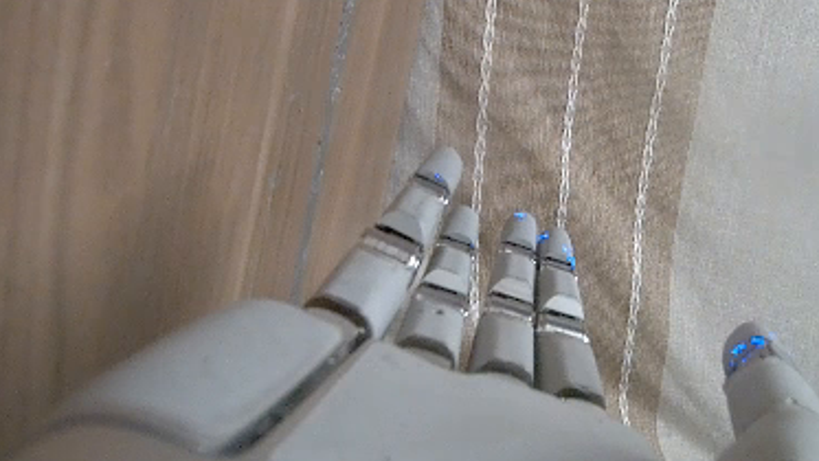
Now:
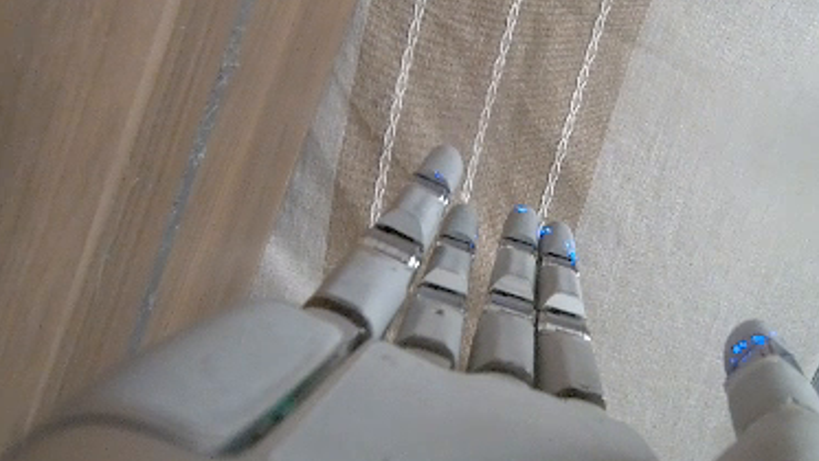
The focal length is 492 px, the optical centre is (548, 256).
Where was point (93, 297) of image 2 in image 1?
[264, 230]
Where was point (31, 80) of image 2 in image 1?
out of view
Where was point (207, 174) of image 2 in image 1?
[340, 115]
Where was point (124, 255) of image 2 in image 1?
[284, 188]
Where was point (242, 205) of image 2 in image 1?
[362, 167]
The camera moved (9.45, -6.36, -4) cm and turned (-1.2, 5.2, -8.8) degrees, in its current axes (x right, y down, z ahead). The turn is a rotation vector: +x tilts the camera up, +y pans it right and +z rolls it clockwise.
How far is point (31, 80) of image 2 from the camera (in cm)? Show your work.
Match in image 1: out of view, so can't triangulate
Depth ≈ 19.1 cm
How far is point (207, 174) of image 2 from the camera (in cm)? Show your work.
Match in image 1: (340, 115)
Lens distortion: small, but non-square pixels can throw off triangulation
Depth ≈ 36.4 cm
